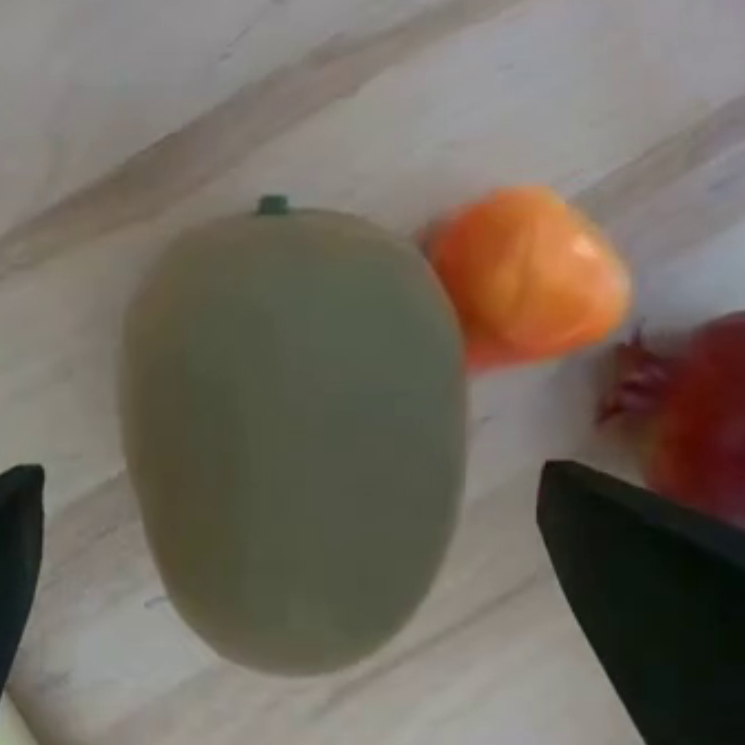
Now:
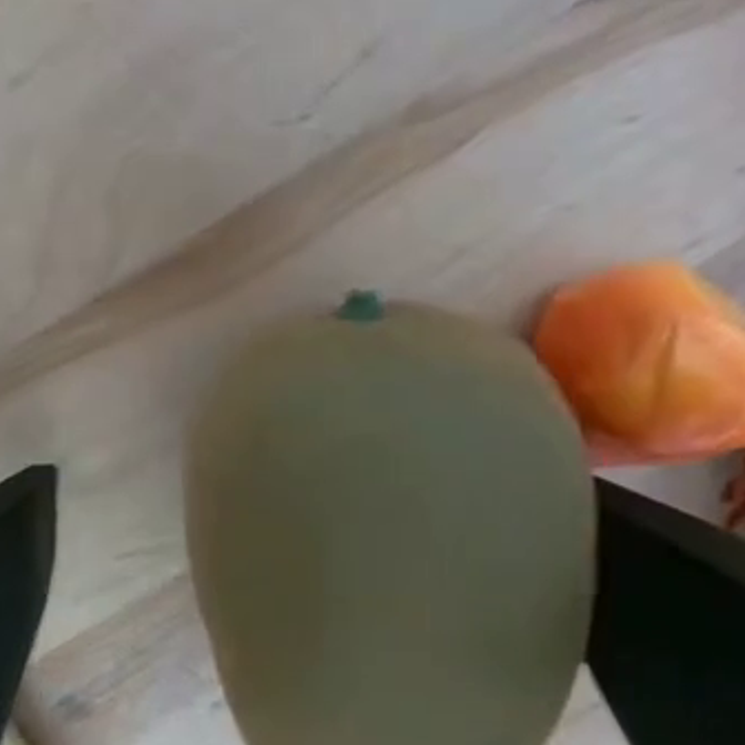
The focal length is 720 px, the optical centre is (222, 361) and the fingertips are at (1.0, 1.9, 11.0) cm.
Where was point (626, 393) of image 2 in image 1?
[499, 296]
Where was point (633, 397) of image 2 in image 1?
[504, 299]
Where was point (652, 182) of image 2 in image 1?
[525, 124]
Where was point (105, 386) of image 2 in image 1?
[48, 296]
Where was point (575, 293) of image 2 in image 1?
[459, 213]
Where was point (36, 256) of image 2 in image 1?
out of view
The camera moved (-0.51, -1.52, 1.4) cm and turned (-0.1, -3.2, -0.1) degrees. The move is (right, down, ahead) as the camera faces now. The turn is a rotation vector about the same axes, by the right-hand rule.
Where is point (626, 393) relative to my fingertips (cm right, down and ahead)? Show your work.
Same point in image 1: (499, 296)
Lens distortion: small
Without the rotation = (499, 296) rotated by (0.1, 3.2, 0.1) degrees = (546, 294)
Shift in y = 294 − 393 = -99 px
Pixels from centre = 294 − 361 = -67 px
Depth = (focal length × move down − pixels from centre × move ahead) / shift = (720 × (-1.52) − (-67) × 1.4) / (-99) = (-1094.4 − (-93.8)) / (-99) = -1000.6 / (-99) = 10.1 cm
Right of the camera = (x − centre x) × depth / focal length = (626 − 222) × 10.1 / 720 = 5.7 cm
Down from the camera = (y − centre y) × depth / focal length = (393 − 361) × 10.1 / 720 = 0.4 cm
From the fingertips = (right, down, depth) − fingertips = (5.7, 0.4, 10.1) − (1.0, 1.9, 11.0) = (4.7, -1.5, -0.9) cm
Is that point where the fingertips would close? maybe
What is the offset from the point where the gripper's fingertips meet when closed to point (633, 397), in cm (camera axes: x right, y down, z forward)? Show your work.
Same point in image 1: (504, 299)
Lens distortion: small
Without the rotation = (504, 299) rotated by (0.1, 3.2, 0.1) degrees = (552, 297)
Shift in y = 297 − 397 = -100 px
Pixels from centre = 297 − 361 = -64 px
Depth = (focal length × move down − pixels from centre × move ahead) / shift = (720 × (-1.52) − (-64) × 1.4) / (-100) = (-1094.4 − (-89.6)) / (-100) = -1004.8 / (-100) = 10.0 cm
Right of the camera = (x − centre x) × depth / focal length = (633 − 222) × 10.0 / 720 = 5.7 cm
Down from the camera = (y − centre y) × depth / focal length = (397 − 361) × 10.0 / 720 = 0.5 cm
From the fingertips = (right, down, depth) − fingertips = (5.7, 0.5, 10.0) − (1.0, 1.9, 11.0) = (4.7, -1.4, -1.0) cm
Is that point where the fingertips would close? maybe
